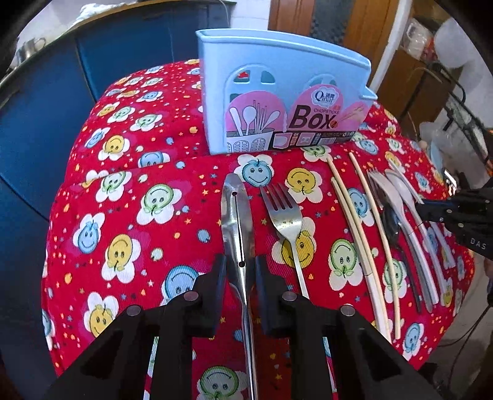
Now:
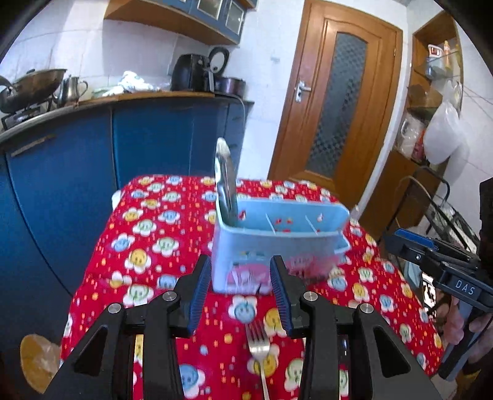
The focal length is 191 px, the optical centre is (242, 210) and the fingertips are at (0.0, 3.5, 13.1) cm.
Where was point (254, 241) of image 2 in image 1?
[254, 53]
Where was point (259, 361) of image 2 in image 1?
[290, 241]
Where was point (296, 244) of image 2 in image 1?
[314, 60]
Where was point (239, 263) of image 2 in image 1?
[239, 94]
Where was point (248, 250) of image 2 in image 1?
[247, 70]
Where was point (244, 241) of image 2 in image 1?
[239, 54]
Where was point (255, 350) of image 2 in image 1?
[281, 226]
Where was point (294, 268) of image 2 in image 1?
[315, 107]
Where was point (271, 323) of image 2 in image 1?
[298, 186]
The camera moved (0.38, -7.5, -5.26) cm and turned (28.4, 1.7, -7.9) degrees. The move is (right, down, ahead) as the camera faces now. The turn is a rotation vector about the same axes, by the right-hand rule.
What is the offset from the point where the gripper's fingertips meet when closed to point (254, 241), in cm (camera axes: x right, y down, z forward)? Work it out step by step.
Same point in image 1: (254, 53)
Lens distortion: too large to triangulate
Depth by eye ≈ 18.4 cm
Right of the camera = (x − centre x) × depth ÷ focal length = (254 − 242) × 18.4 ÷ 191 = 1.2 cm
Down from the camera = (y − centre y) × depth ÷ focal length = (241 − 210) × 18.4 ÷ 191 = 3.0 cm
From the fingertips = (right, down, depth) − fingertips = (1.2, 3.0, 18.4) − (0.0, 3.5, 13.1) = (1.2, -0.5, 5.3) cm
Between the fingers? no
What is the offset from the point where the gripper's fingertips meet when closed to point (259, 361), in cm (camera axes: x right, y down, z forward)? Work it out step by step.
Same point in image 1: (290, 241)
Lens distortion: too large to triangulate
Depth by eye ≈ 15.8 cm
Right of the camera ≈ 1.9 cm
Down from the camera ≈ 16.3 cm
From the fingertips = (right, down, depth) − fingertips = (1.9, 16.3, 15.8) − (0.0, 3.5, 13.1) = (1.9, 12.8, 2.7) cm
Between the fingers? no
